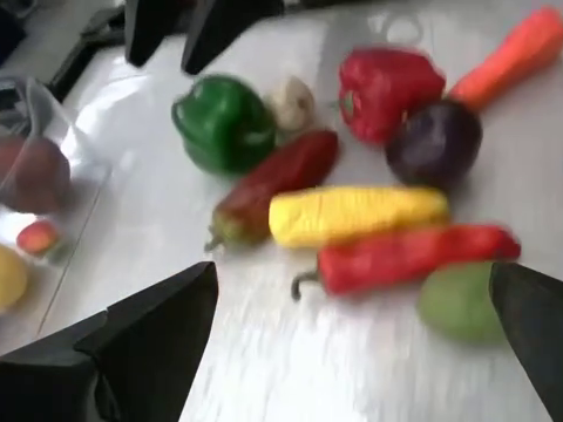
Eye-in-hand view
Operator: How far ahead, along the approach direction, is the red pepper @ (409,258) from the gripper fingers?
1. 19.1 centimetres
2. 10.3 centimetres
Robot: 2
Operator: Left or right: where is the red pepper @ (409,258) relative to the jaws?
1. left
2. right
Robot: 2
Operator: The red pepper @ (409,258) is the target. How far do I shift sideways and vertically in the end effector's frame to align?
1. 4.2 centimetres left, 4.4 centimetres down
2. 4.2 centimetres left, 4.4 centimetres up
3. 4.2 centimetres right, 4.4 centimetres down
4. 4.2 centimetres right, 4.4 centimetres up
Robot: 3
